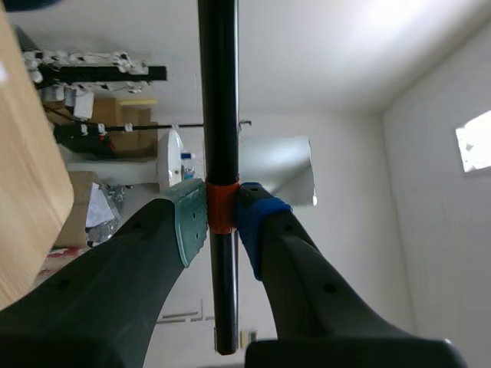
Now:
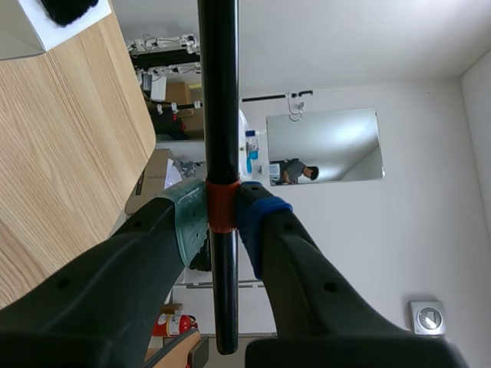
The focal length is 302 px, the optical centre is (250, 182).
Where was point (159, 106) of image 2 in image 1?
[83, 126]
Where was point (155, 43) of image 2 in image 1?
[81, 57]
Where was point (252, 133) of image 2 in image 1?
[188, 155]
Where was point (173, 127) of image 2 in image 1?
[99, 147]
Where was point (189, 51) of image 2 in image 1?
[122, 70]
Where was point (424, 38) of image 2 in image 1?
[353, 78]
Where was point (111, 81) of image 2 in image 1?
[10, 143]
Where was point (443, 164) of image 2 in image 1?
[367, 192]
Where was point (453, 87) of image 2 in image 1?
[375, 121]
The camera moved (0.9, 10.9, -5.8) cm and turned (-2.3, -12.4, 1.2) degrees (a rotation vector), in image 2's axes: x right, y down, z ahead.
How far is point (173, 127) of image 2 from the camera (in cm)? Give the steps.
Match in image 1: (99, 147)
Lens distortion: small
With the camera's turn undone = (99, 147) rotated by (2.3, 12.4, -1.2) degrees = (173, 140)
Parallax in y = 140 − 127 = 13 px
Pixels from centre = 140 − 182 = -42 px
Depth = (focal length × move down − pixels from centre × move ahead) / parallax = (302 × 10.9 − (-42) × (-5.8)) / 13 = (3291.8 − 243.6) / 13 = 3048.2 / 13 = 234.5 cm
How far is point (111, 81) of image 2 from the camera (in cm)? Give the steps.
Match in image 1: (10, 143)
Lens distortion: small
With the camera's turn undone = (10, 143) rotated by (2.3, 12.4, -1.2) degrees = (101, 140)
Parallax in y = 140 − 81 = 59 px
Pixels from centre = 140 − 182 = -42 px
Depth = (focal length × move down − pixels from centre × move ahead) / parallax = (302 × 10.9 − (-42) × (-5.8)) / 59 = (3291.8 − 243.6) / 59 = 3048.2 / 59 = 51.7 cm
